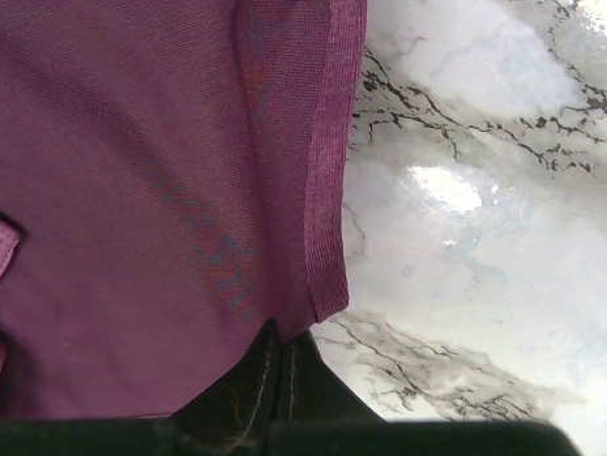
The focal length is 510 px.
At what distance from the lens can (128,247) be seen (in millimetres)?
172

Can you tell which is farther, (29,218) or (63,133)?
(29,218)

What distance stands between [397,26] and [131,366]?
0.537 feet

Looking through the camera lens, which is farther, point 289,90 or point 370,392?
point 370,392

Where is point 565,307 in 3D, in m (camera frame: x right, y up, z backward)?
(0.086, -0.026, -0.165)

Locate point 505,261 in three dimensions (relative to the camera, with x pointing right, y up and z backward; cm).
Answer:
(6.3, -1.1, -15.8)

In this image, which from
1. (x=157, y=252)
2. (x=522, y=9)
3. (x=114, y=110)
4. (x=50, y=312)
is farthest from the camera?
(x=50, y=312)

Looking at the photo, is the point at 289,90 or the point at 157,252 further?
the point at 157,252

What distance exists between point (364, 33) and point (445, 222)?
0.061 meters

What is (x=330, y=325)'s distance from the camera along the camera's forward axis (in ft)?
0.604

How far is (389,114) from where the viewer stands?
13.6 centimetres

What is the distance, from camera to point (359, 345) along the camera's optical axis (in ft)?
0.615

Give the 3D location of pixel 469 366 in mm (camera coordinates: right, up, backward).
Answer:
(61, -51, -186)

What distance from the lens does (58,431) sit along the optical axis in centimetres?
3.3

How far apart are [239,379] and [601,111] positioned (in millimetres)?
109

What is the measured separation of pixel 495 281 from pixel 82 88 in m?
0.135

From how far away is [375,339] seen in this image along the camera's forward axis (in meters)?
0.184

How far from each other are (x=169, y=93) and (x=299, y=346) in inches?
2.94

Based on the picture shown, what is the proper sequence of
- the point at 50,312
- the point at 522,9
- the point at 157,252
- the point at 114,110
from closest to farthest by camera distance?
the point at 522,9, the point at 114,110, the point at 157,252, the point at 50,312

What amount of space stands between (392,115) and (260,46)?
1.50 inches

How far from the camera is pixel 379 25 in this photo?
12.5 cm

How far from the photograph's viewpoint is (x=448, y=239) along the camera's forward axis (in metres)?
0.156

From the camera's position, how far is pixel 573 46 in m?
0.121
